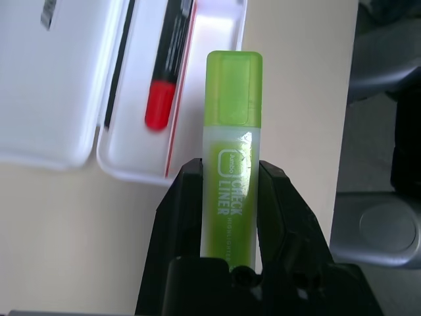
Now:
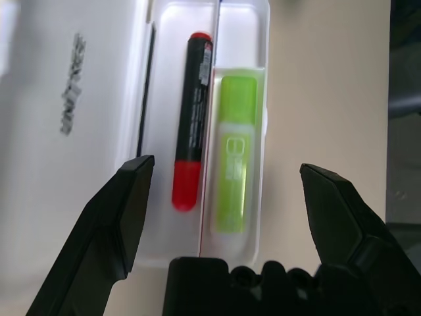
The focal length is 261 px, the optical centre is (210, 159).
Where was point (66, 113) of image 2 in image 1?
[47, 5]
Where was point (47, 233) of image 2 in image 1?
[20, 112]
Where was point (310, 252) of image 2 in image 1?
hidden
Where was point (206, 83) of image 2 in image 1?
[186, 15]
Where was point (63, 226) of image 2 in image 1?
[36, 113]
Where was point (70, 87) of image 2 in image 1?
out of view
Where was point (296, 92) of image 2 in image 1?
[270, 36]
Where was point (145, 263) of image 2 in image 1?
[114, 177]
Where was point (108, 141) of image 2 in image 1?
[87, 52]
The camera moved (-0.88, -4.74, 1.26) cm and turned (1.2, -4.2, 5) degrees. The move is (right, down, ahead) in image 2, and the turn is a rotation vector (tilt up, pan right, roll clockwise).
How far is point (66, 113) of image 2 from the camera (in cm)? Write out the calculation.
In image 1: (47, 5)
Lens distortion: small
With the camera's turn undone = (47, 5) rotated by (-1.2, 4.2, -5) degrees = (62, 32)
Disparity in y = 32 − 113 = -81 px
Pixels from centre = 32 − 159 = -127 px
Depth = (focal length × move down − pixels from centre × move ahead) / disparity = (261 × (-4.74) − (-127) × 1.26) / (-81) = (-1237.14 − (-160.02)) / (-81) = -1077.12 / (-81) = 13.3 cm
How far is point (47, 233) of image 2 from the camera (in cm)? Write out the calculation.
In image 1: (20, 112)
Lens distortion: small
With the camera's turn undone = (20, 112) rotated by (-1.2, 4.2, -5) degrees = (45, 135)
Disparity in y = 135 − 233 = -98 px
Pixels from centre = 135 − 159 = -24 px
Depth = (focal length × move down − pixels from centre × move ahead) / disparity = (261 × (-4.74) − (-24) × 1.26) / (-98) = (-1237.14 − (-30.24)) / (-98) = -1206.9 / (-98) = 12.3 cm
